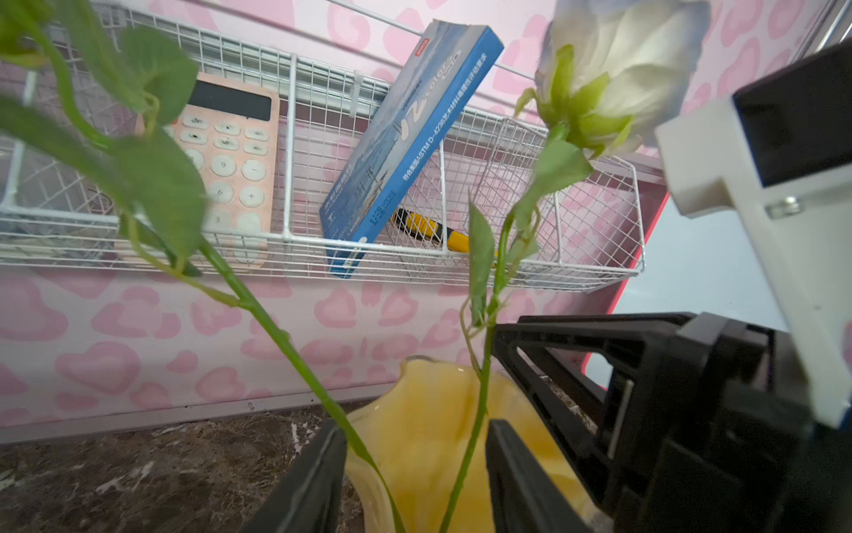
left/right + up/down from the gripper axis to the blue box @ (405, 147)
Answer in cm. Left 0.7 cm, up 6.4 cm
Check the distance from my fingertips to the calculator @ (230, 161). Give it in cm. 21.3 cm
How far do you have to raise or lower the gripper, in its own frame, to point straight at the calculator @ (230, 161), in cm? Up 5.4 cm
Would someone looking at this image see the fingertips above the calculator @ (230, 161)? No
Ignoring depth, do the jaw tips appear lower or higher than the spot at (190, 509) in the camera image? Higher
